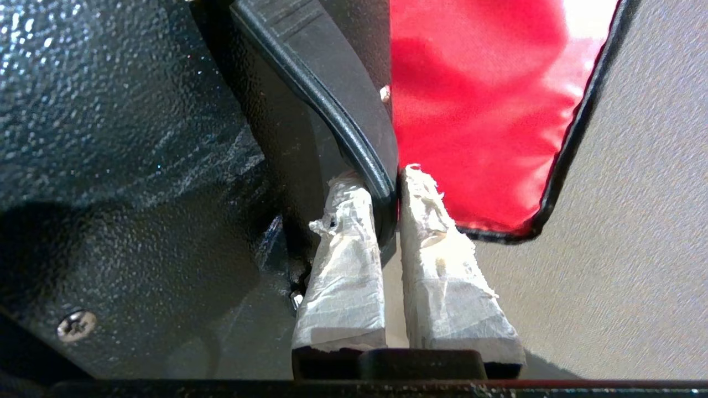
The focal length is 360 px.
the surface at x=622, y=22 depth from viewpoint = 20 centimeters
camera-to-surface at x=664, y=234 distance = 24 centimeters
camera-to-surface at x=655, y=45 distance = 20 centimeters
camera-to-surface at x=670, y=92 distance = 20 centimeters
